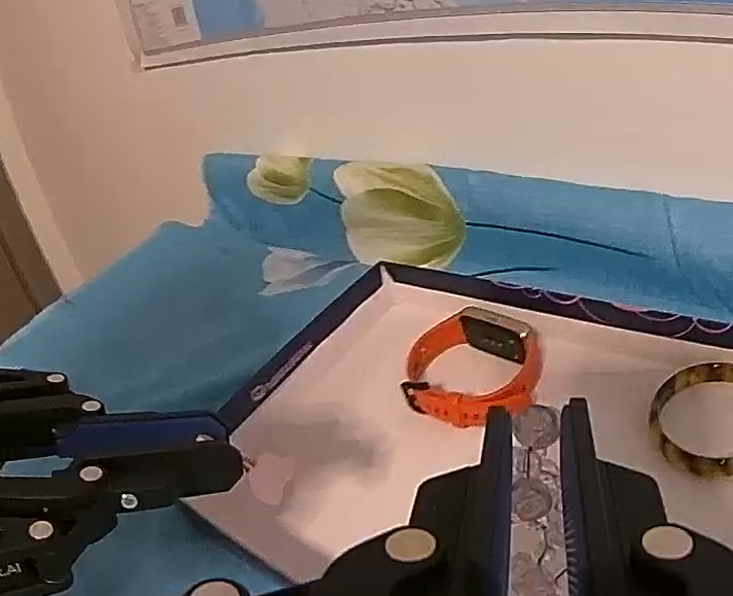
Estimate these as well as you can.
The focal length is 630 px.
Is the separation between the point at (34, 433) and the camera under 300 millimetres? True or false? true
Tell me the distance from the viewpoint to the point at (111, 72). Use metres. 0.729 metres
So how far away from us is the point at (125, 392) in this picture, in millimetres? 394 millimetres
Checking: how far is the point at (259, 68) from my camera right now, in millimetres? 519 millimetres
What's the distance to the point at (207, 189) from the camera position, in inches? 25.2 inches
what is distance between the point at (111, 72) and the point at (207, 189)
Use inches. 10.0 inches
